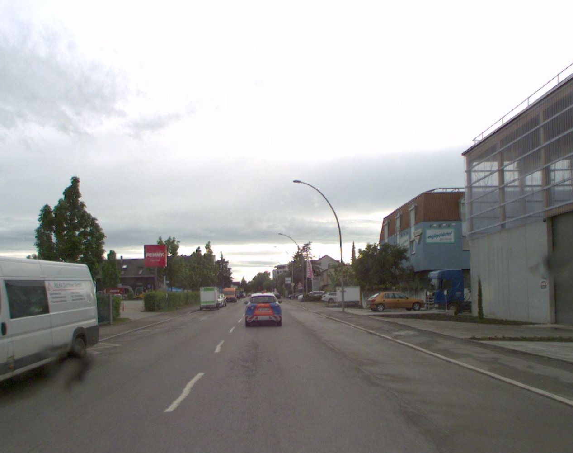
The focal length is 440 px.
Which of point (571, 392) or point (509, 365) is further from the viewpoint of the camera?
point (509, 365)

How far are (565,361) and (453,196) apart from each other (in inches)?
1532

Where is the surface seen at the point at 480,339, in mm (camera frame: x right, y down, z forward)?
(5725, 3323, 13007)

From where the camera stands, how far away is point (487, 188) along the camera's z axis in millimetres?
32967

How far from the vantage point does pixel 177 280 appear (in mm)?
53337

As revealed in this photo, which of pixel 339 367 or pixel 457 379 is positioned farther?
pixel 339 367

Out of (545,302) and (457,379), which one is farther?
(545,302)

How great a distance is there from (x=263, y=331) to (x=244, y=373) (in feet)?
29.4

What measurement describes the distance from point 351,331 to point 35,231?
2036 centimetres

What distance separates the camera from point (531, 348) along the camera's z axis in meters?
10.8

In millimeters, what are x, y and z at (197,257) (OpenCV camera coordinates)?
(-13917, 4839, 67212)

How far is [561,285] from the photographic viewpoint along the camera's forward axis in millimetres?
25039

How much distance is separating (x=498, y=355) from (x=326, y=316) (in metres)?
18.4

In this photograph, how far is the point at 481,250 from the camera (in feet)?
109

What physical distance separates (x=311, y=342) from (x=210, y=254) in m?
66.1

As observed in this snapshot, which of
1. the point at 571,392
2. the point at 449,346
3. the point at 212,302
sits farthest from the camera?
the point at 212,302

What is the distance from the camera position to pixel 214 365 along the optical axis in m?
8.94

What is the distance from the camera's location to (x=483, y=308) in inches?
1278

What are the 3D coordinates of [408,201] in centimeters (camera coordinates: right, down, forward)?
(1342, -247, 5053)

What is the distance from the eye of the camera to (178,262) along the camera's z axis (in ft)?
151

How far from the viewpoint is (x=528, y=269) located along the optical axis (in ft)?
90.2

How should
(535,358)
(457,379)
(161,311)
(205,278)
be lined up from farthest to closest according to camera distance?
(205,278)
(161,311)
(535,358)
(457,379)

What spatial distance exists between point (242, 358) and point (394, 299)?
74.8ft
